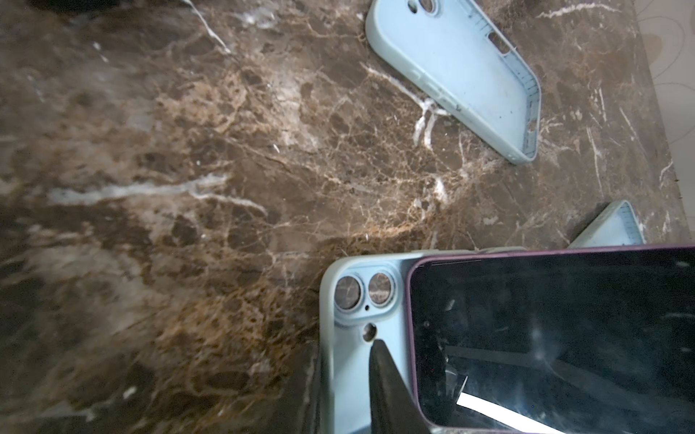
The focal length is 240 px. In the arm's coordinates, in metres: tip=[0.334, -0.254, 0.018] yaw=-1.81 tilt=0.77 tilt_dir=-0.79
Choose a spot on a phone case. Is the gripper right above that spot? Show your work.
Phone case: at (438, 46)
Where the gripper would land: (334, 351)
Error right in the image ≈ 0.068 m
Error up in the image ≈ 0.159 m
Image right, in the arm's axes = (cos(yaw), sin(yaw)) = (cos(-1.81), sin(-1.81)) = (-0.237, -0.972)
Image up, in the arm's axes = (-sin(yaw), cos(yaw)) = (0.972, -0.237)
Move = error right × image right + error up × image up = 0.068 × (-0.237, -0.972) + 0.159 × (0.972, -0.237) = (0.138, -0.104) m
New position = tip + move = (0.334, -0.254) + (0.138, -0.104) = (0.472, -0.358) m
Length of the move = √(0.138² + (-0.104)²) = 0.173 m
Lined up (within 0.02 m)? 0.173 ≥ 0.02, so no
